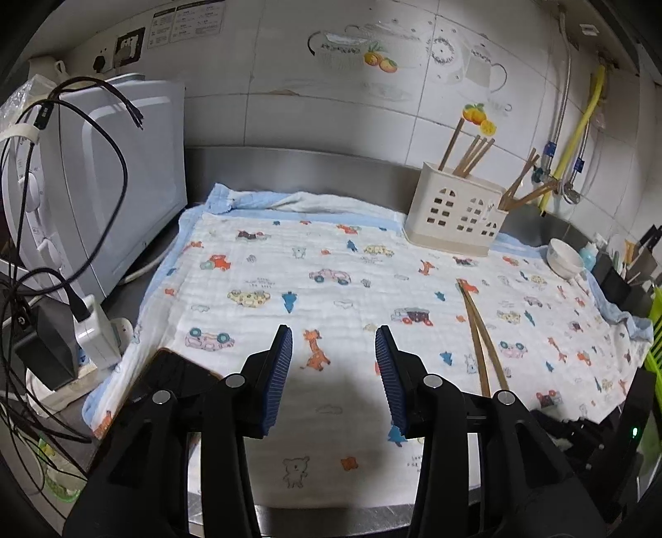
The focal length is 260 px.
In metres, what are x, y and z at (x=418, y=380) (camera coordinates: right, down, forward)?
(0.029, 0.039, 0.079)

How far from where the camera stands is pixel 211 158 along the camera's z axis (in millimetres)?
428

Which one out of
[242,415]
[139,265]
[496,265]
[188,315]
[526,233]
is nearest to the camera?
[242,415]

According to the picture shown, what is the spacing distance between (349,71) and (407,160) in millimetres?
219

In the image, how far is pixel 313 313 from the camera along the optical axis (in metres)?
0.279

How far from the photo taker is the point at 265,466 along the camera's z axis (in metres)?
0.143

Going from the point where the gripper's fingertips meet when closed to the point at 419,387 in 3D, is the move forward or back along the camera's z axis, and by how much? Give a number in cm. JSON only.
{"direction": "back", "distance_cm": 5.7}

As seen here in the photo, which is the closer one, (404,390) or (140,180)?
(404,390)

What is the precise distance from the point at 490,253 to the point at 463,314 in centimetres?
25.9

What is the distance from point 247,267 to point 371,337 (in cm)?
18.0

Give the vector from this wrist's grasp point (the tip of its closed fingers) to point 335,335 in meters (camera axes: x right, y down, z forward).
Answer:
(0.002, 0.035, 0.129)

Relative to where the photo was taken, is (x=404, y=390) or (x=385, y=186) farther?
(x=385, y=186)

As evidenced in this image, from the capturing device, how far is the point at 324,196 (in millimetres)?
468

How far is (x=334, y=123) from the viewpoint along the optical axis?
0.432m

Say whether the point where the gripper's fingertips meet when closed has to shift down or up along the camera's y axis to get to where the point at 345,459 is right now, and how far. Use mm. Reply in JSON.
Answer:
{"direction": "down", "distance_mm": 114}

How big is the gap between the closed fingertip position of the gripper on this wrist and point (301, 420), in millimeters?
106

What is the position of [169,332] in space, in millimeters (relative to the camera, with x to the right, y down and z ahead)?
(-165, 65, 211)

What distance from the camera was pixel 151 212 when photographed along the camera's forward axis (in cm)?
30.5

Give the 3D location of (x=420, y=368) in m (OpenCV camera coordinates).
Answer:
(0.032, 0.037, 0.086)

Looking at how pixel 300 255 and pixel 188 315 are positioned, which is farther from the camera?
pixel 300 255

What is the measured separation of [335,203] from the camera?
0.473 metres

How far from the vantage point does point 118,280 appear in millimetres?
242

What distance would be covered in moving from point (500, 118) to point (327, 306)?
0.558m

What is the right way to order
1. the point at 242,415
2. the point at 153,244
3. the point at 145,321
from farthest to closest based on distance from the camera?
the point at 153,244, the point at 145,321, the point at 242,415

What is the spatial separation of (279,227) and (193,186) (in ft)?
0.748

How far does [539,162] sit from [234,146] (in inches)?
29.13

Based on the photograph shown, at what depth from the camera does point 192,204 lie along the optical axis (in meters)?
0.460
